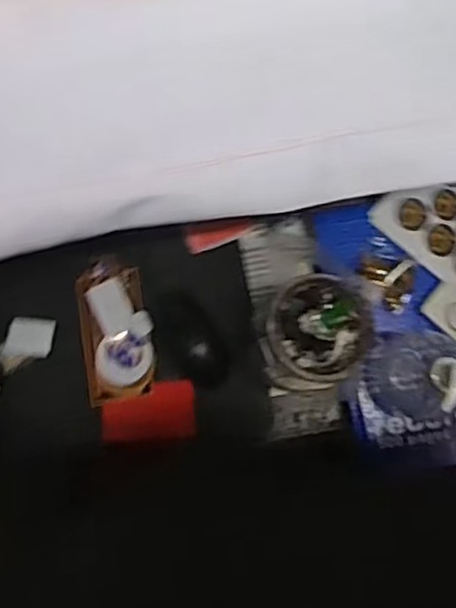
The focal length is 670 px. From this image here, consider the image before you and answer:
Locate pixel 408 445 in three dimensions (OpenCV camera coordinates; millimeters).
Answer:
(186, 143, 744)

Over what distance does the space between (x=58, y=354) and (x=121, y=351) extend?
0.229 feet

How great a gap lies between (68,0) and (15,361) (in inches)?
18.52

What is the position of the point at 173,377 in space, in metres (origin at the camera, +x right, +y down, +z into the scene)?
(-0.061, 0.079, 0.766)

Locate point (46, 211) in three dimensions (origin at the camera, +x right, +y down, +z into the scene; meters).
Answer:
(-0.105, -0.053, 0.382)

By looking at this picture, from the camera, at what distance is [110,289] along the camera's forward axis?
0.77 metres

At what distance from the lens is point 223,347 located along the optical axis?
766 mm

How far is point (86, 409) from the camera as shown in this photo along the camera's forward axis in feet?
2.48

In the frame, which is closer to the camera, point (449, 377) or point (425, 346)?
point (449, 377)

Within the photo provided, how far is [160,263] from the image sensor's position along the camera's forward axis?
2.554ft

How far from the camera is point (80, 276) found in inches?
30.26

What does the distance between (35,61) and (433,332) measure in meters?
0.53

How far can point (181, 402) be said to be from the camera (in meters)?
0.76

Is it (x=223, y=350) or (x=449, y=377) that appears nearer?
(x=449, y=377)

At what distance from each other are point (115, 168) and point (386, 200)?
448mm

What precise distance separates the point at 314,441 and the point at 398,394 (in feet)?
0.34

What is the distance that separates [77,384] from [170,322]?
0.12m

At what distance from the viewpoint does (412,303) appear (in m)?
0.75

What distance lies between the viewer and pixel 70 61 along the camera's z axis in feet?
1.24

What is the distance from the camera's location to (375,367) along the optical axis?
733 mm
